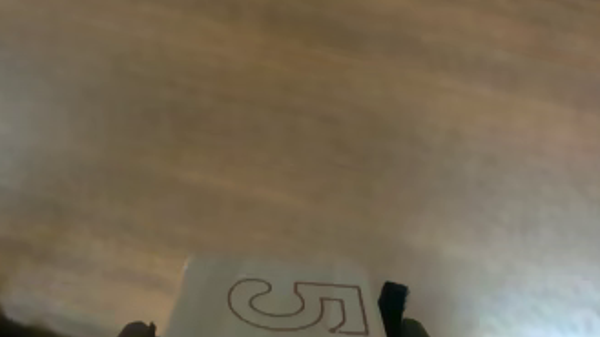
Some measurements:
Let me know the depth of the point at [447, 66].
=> Around 41.3 centimetres.
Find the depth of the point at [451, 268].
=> Maybe 42.9 centimetres.
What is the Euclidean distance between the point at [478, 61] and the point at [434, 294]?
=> Best guess: 16.5 centimetres.
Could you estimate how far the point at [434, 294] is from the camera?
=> I'd estimate 43.1 centimetres.
